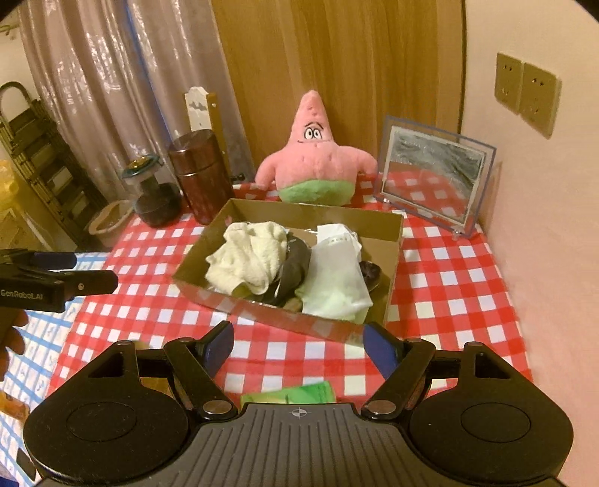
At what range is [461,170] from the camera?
408 millimetres

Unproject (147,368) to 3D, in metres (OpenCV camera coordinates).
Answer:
(-0.052, 0.037, 0.080)

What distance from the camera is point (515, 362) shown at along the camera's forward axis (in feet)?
0.94

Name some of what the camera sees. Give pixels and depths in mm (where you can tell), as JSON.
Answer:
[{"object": "dark cloth", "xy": [296, 270], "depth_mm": 378}, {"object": "white mesh bag", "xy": [337, 277]}, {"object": "shallow cardboard box", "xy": [393, 244]}, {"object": "cream towel", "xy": [251, 259], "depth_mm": 418}, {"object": "pink plush star", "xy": [318, 161], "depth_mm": 481}, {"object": "green packet", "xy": [296, 393], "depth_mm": 257}]

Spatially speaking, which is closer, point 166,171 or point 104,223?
point 166,171

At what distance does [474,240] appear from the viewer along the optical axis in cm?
44.7

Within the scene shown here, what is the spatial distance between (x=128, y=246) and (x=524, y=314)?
2.704 ft

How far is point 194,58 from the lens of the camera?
1.08m

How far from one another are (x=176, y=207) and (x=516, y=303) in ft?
2.42

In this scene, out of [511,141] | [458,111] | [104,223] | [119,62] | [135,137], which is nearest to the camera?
[511,141]

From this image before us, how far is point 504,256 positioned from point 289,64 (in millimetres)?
548

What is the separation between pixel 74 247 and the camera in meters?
1.64

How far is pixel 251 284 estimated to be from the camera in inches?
15.54

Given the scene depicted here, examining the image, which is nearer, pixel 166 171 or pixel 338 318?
pixel 338 318

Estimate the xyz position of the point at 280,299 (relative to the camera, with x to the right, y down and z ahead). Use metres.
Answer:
(-0.026, 0.056, 0.390)

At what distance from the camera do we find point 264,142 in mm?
612

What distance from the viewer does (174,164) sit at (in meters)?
0.51

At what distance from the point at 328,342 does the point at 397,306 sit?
0.384ft
